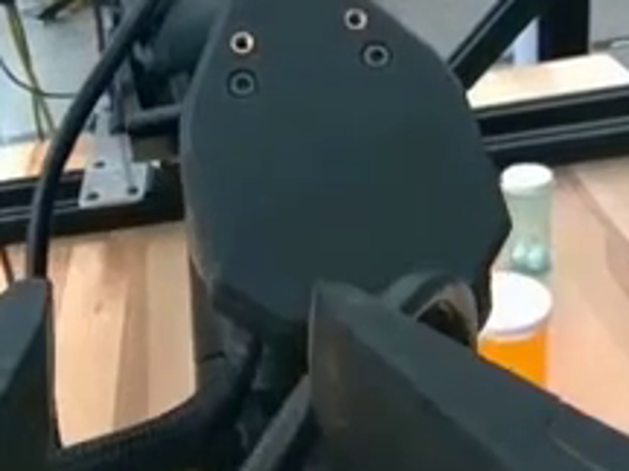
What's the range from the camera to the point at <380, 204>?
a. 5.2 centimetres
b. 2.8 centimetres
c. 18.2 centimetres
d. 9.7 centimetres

c

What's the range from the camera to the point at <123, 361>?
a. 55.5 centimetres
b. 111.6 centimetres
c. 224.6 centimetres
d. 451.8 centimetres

a

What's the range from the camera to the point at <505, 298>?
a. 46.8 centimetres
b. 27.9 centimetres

a

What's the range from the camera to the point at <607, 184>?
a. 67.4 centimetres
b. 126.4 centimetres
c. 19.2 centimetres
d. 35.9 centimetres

a

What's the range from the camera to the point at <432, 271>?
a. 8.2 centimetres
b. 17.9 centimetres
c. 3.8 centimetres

b

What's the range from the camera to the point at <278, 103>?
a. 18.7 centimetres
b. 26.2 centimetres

a

